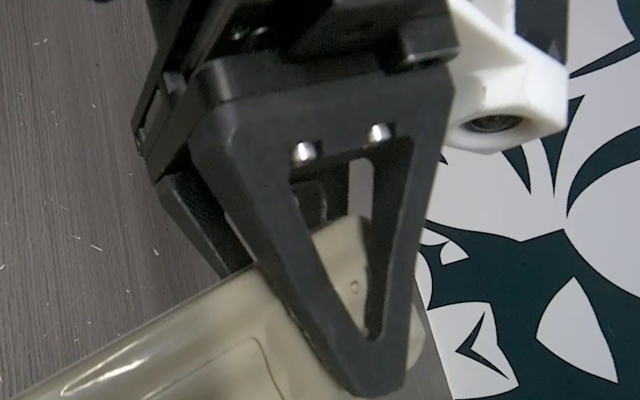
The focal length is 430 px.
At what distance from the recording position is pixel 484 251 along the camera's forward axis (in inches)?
27.49

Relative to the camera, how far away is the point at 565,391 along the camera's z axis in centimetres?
63.1

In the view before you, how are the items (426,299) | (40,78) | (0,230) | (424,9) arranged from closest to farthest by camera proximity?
1. (424,9)
2. (0,230)
3. (40,78)
4. (426,299)

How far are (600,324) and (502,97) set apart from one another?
551 mm

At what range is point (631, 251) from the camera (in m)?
0.620

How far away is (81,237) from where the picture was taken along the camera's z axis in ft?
1.022

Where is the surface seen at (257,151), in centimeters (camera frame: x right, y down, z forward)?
(-1.4, -1.0, 9.8)

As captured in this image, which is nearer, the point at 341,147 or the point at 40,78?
the point at 341,147

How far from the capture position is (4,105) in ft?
0.993

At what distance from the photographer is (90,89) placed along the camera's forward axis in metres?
0.375

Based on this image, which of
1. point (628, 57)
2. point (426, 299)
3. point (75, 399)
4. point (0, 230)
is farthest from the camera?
point (426, 299)

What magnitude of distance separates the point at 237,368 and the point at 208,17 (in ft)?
0.251

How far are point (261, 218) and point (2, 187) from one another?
28.3cm

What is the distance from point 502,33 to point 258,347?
119mm

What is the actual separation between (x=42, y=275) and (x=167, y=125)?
23.6 cm

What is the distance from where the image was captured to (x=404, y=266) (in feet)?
0.417

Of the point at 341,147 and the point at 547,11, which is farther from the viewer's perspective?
the point at 547,11

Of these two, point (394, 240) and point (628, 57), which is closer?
point (394, 240)

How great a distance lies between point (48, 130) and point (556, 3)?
0.329 m

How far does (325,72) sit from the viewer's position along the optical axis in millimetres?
109

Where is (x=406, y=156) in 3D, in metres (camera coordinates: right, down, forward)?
(0.020, -0.010, 0.126)

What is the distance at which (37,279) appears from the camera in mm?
271

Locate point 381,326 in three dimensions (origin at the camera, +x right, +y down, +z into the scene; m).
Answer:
(0.015, 0.032, 0.123)
